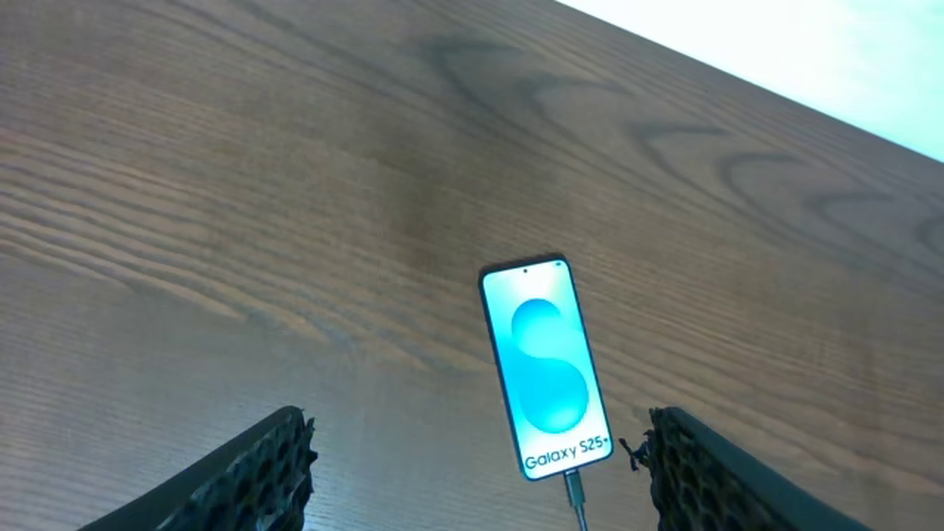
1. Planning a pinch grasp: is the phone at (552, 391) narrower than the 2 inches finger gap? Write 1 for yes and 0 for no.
0
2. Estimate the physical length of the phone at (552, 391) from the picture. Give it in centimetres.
16.1 centimetres or so.
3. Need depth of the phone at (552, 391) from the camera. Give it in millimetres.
Depth: 361 millimetres.
